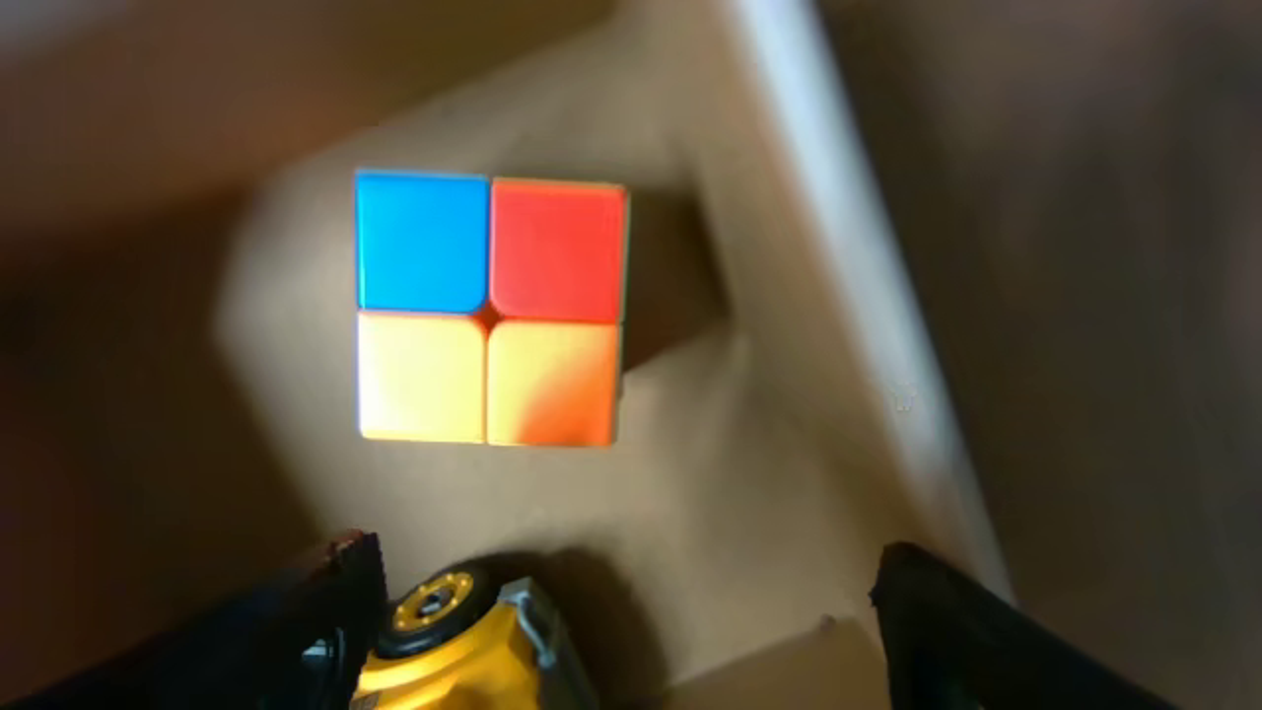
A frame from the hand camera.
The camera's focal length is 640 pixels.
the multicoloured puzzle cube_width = 0.044 metres
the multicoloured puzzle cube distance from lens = 0.107 metres
